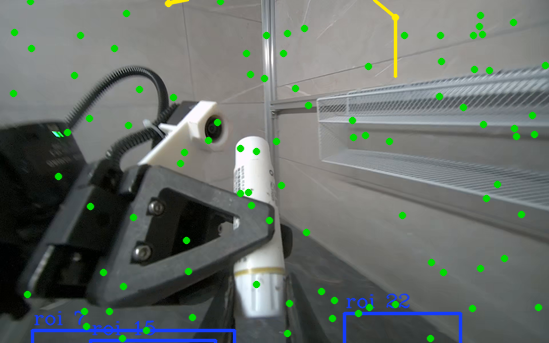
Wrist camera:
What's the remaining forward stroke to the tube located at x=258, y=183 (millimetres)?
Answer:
Around 28 mm.
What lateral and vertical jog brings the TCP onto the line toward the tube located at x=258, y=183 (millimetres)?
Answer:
Left: 1 mm and up: 35 mm.
